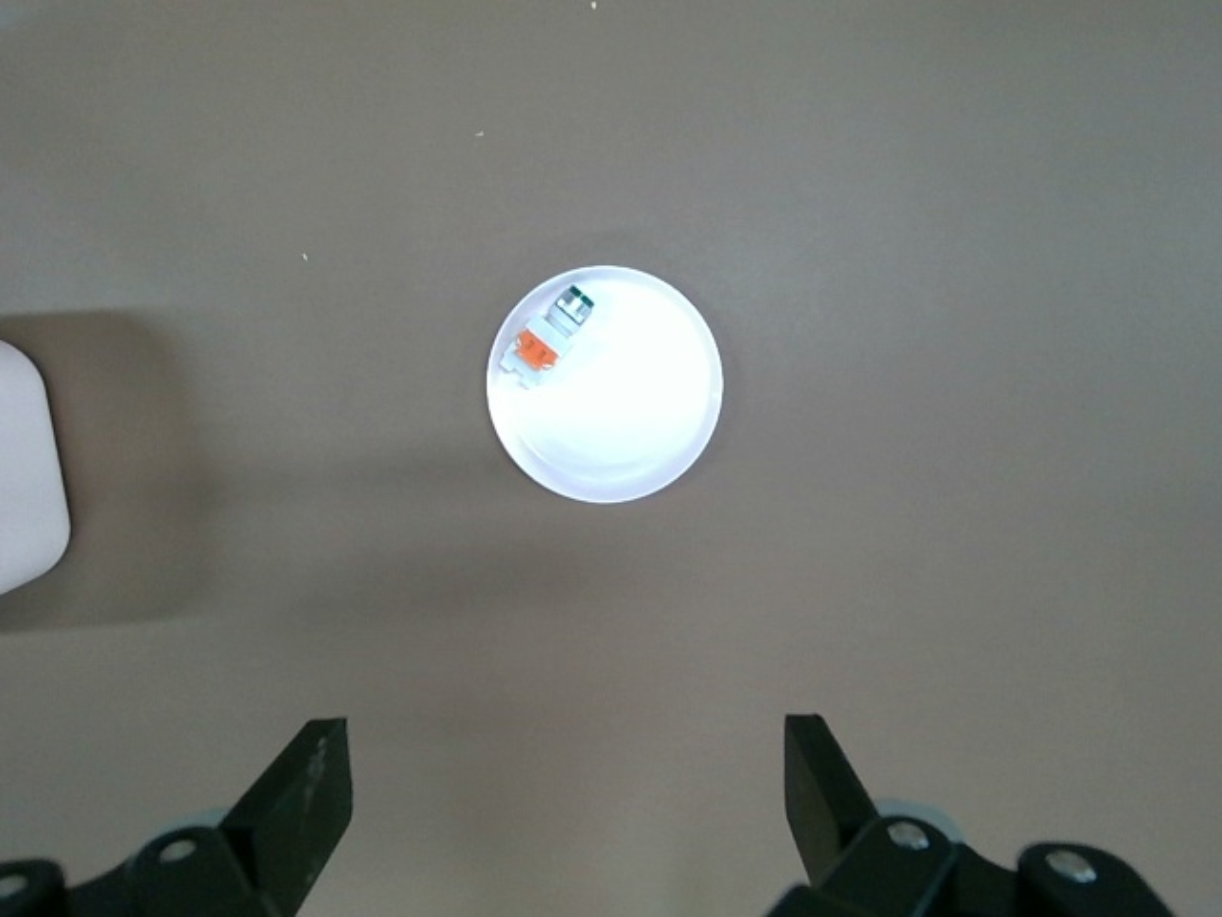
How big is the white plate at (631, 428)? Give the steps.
Actual size: about 18.6 cm
Edge pixels: (604, 266), (604, 503)
Size in the image = 503 - 266 = 237 px
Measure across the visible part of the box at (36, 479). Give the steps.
Actual size: about 16.5 cm
Edge pixels: (36, 367), (36, 577)
Size in the image = 577 - 367 = 210 px
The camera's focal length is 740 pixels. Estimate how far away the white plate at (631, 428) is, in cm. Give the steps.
Distance = focal length * actual size / size in the image = 740 * 18.6 / 237 = 58.1 cm
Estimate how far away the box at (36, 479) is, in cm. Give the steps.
Distance = focal length * actual size / size in the image = 740 * 16.5 / 210 = 58.1 cm
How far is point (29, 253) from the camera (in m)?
0.579
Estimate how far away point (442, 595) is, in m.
0.618
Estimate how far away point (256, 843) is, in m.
0.113
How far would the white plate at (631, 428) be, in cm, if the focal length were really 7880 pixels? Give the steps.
Distance = focal length * actual size / size in the image = 7880 * 18.6 / 237 = 618.4 cm
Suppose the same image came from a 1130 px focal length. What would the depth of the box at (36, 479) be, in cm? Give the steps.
Distance = focal length * actual size / size in the image = 1130 * 16.5 / 210 = 88.8 cm
